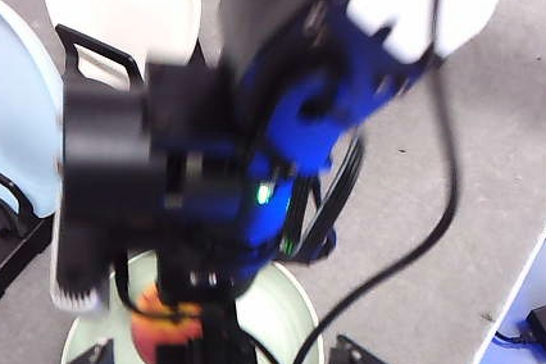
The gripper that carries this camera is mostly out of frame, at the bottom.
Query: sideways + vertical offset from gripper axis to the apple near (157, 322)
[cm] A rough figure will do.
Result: left: 4 / down: 10
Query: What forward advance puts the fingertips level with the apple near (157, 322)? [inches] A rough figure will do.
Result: 8
